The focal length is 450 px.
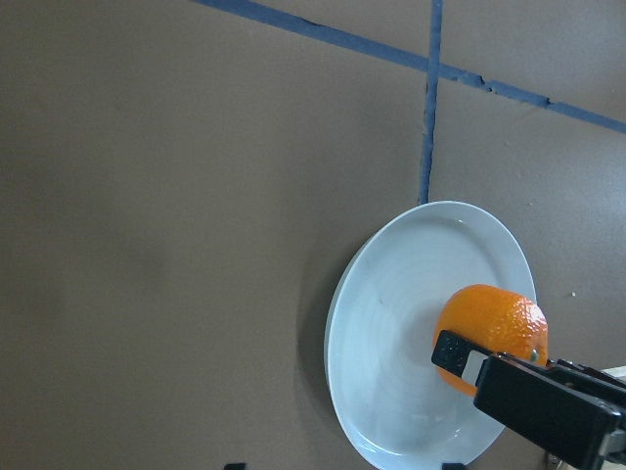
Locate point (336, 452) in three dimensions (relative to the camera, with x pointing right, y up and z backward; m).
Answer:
(0.015, -0.141, -0.298)

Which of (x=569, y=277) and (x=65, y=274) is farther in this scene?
(x=569, y=277)

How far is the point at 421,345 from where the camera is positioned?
324 mm

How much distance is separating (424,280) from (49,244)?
0.23 m

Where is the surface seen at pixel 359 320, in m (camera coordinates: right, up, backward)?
(0.030, -0.054, -0.298)

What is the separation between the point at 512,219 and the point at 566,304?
0.11m

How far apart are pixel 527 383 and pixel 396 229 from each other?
12.0 centimetres

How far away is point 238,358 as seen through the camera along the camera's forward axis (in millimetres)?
264

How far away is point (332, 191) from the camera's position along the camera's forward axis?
288mm

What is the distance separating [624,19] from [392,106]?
29.8 centimetres

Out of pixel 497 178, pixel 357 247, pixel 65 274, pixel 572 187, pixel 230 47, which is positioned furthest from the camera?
pixel 572 187

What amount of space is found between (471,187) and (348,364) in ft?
0.53

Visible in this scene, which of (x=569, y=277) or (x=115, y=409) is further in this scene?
(x=569, y=277)

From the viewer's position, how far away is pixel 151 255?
0.24m

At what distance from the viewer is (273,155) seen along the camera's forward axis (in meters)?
0.27

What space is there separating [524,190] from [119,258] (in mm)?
311

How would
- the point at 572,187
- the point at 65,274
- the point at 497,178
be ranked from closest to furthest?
the point at 65,274 < the point at 497,178 < the point at 572,187

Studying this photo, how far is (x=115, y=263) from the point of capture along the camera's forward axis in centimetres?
23.1

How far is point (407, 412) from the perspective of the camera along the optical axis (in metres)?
0.32

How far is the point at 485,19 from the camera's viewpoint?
344 mm

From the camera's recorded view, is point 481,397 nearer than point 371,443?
Yes

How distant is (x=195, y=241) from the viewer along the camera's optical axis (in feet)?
0.82

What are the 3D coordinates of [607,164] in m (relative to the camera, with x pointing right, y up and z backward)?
(0.277, 0.068, -0.427)
